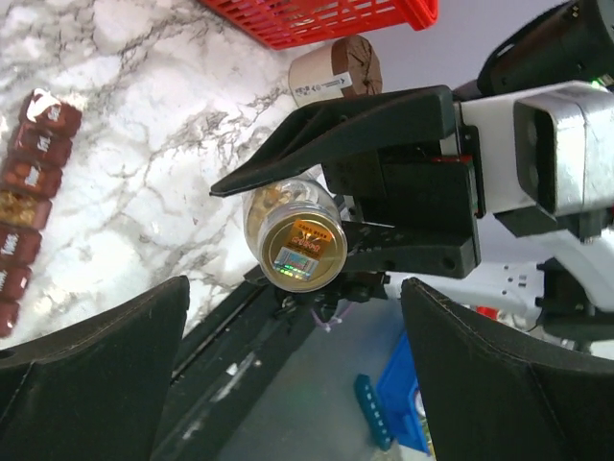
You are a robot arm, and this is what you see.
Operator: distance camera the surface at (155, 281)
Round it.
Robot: 41 cm.
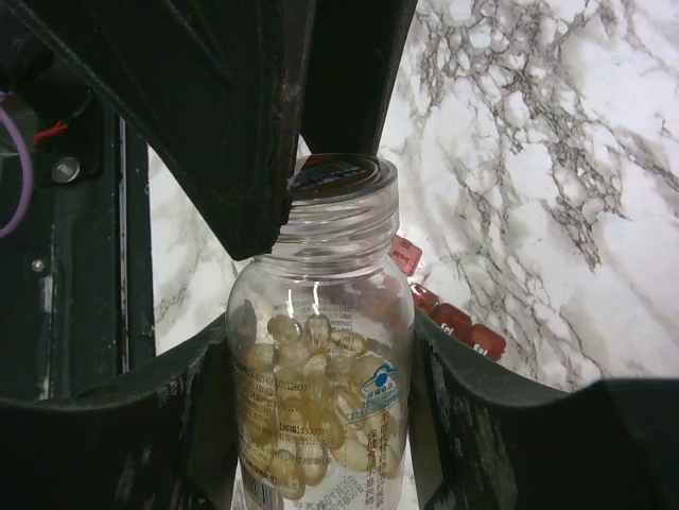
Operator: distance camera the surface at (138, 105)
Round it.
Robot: 8 cm.
